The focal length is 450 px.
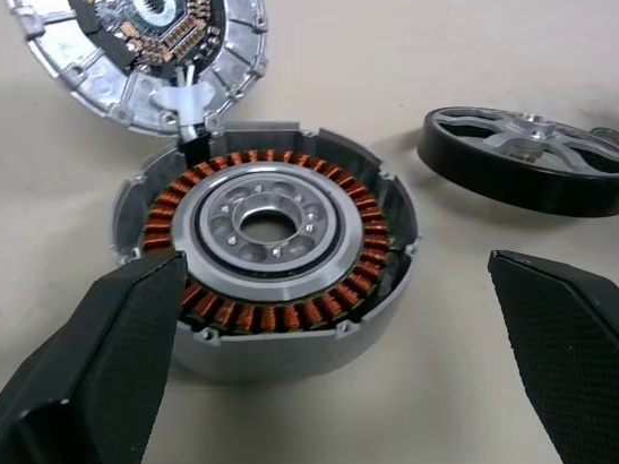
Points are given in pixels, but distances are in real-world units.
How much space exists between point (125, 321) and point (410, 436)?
0.289ft

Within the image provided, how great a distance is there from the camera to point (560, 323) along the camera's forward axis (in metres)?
0.08

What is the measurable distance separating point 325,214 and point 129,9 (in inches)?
3.73

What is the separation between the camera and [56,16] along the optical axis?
0.13m

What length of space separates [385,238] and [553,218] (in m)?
0.09

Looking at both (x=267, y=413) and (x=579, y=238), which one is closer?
(x=267, y=413)

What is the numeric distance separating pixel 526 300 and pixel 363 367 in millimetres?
62

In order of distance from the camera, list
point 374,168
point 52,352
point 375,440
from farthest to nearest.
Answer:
point 374,168 → point 375,440 → point 52,352

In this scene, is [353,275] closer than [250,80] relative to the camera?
Yes

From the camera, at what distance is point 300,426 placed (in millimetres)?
122

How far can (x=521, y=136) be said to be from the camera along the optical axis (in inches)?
6.78

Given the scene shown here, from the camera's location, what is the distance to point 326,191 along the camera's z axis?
15.3cm

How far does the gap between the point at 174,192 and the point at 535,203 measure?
0.12 m

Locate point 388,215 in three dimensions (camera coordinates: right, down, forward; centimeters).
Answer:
(2.7, -0.6, 15.6)

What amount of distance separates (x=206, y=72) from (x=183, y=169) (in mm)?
37

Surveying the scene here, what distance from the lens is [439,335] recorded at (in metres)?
0.14

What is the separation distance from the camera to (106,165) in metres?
0.19

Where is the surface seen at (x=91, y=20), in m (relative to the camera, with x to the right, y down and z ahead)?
(-0.069, -0.067, 0.138)

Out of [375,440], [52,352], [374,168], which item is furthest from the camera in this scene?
[374,168]

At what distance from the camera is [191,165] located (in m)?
0.16

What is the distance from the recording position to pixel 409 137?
21.7 cm

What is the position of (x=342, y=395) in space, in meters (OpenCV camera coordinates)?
(0.009, 0.047, 0.129)
